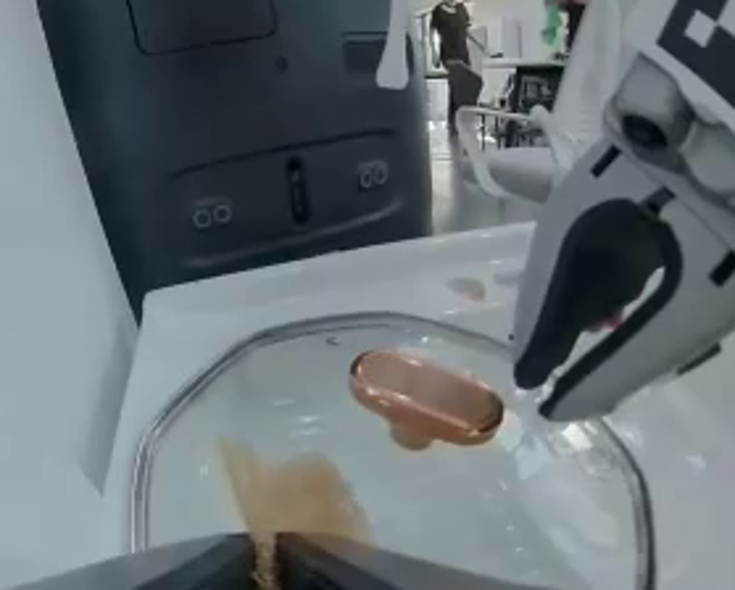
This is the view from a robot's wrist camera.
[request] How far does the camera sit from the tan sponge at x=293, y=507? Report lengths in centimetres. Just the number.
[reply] 11.1
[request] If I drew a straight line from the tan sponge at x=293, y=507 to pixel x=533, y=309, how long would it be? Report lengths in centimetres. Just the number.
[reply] 14.3
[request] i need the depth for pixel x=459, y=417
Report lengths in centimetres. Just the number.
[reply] 17.5
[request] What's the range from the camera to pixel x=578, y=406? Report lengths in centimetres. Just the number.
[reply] 16.8
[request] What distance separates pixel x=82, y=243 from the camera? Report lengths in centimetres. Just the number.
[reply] 29.7
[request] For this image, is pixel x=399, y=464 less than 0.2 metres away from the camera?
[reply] No
